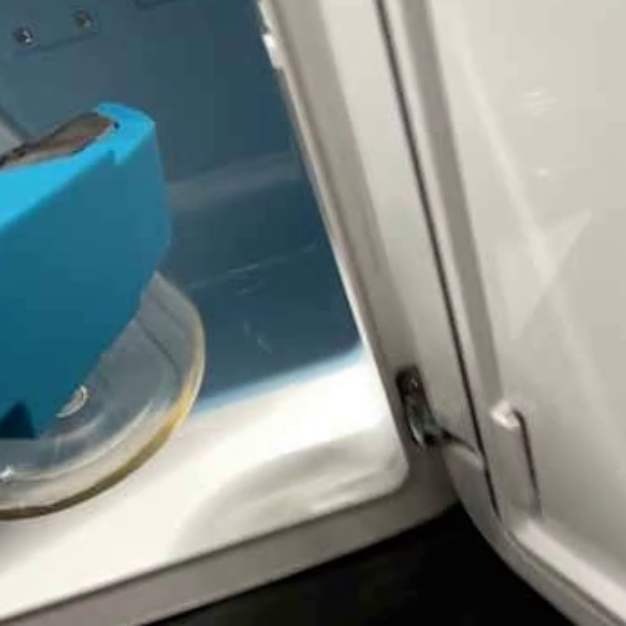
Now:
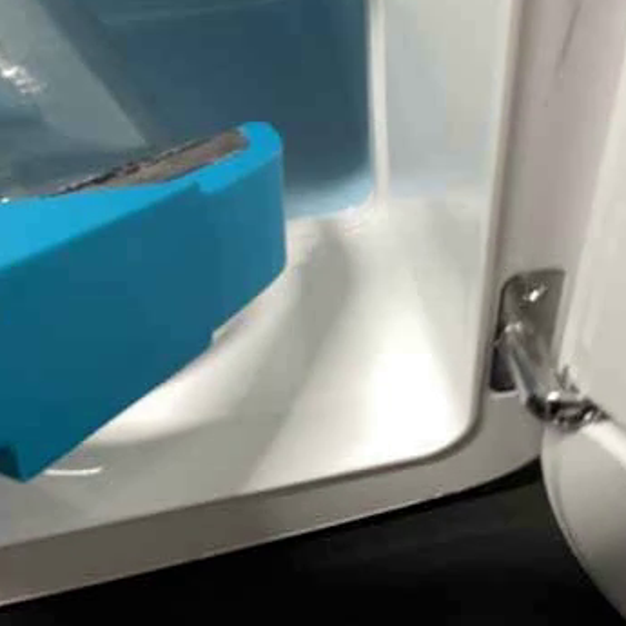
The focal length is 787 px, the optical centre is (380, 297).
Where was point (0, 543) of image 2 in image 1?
[161, 565]
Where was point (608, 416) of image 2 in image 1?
[458, 439]
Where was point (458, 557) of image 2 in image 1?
[425, 560]
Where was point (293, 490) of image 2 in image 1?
[315, 521]
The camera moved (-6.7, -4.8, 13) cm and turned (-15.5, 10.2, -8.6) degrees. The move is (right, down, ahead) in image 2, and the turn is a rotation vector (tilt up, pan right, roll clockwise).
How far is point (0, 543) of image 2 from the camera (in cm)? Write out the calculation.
Same point in image 1: (161, 565)
Lens distortion: small
Without the rotation = (161, 565) rotated by (15.5, -10.2, 8.6) degrees = (-8, 307)
Shift in y = 307 - 543 = -236 px
Pixels from centre = 307 - 297 = 10 px
Depth = (focal length × move down - pixels from centre × move ahead) / shift = (787 × (-4.8) - 10 × 13) / (-236) = (-3777.6 - 130) / (-236) = -3907.6 / (-236) = 16.6 cm
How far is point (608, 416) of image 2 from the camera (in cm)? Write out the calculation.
Same point in image 1: (458, 439)
Lens distortion: small
Without the rotation = (458, 439) rotated by (15.5, -10.2, 8.6) degrees = (311, 224)
Shift in x = 311 - 608 = -297 px
Pixels from centre = 311 - 380 = -69 px
Depth = (focal length × move right - pixels from centre × move ahead) / shift = (787 × (-6.7) - (-69) × 13) / (-297) = (-5272.9 - (-897)) / (-297) = -4375.9 / (-297) = 14.7 cm
